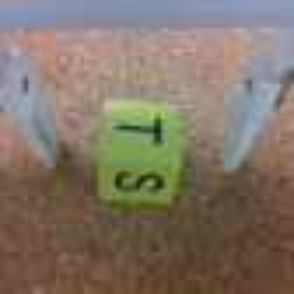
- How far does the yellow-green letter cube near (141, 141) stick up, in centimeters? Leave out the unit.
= 3.4
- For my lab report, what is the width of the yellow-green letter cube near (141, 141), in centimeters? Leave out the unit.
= 3.3
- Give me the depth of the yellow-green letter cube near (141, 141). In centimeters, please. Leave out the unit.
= 15.4
